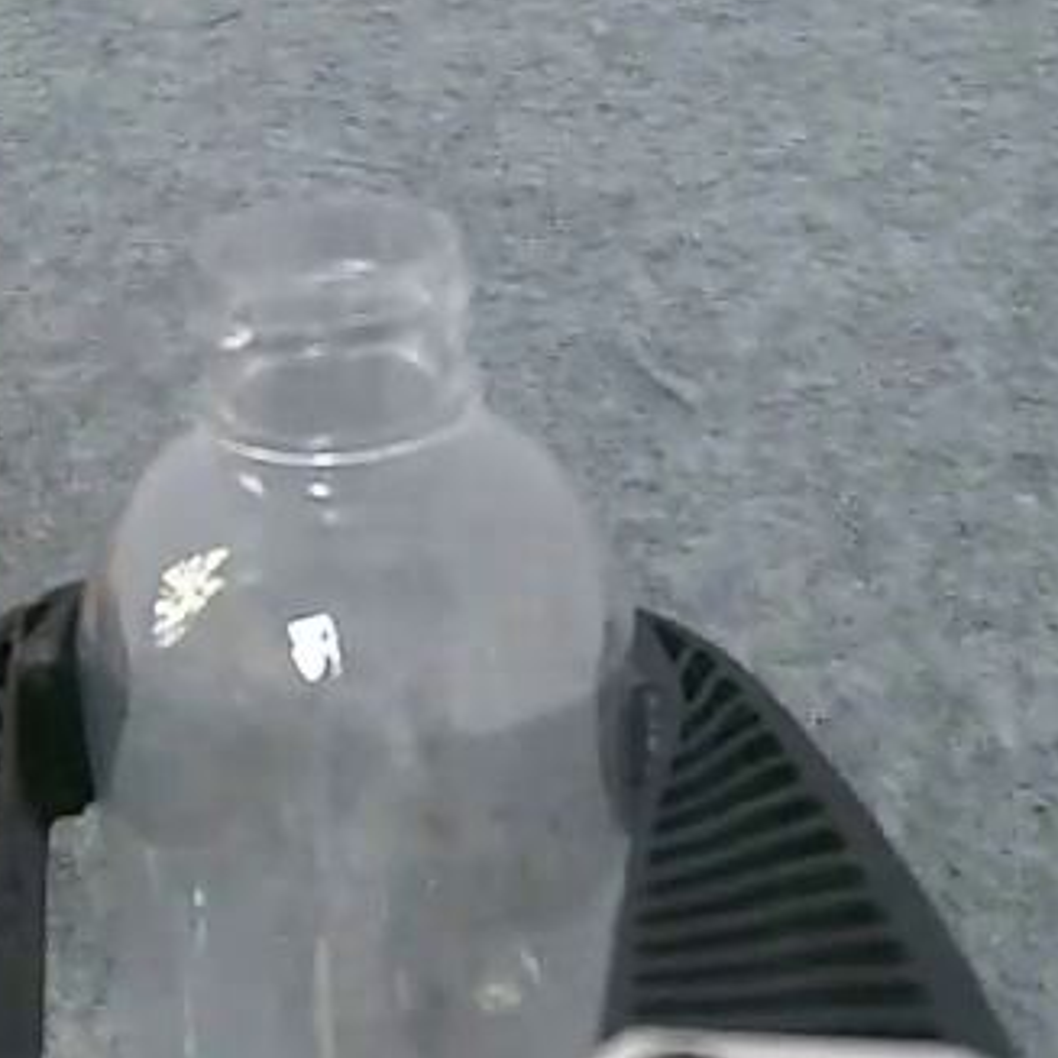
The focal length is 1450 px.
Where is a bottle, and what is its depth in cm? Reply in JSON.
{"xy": [354, 642], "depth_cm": 11.2}
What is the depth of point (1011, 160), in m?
0.368
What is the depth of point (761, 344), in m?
0.321
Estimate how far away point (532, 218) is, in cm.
35.1
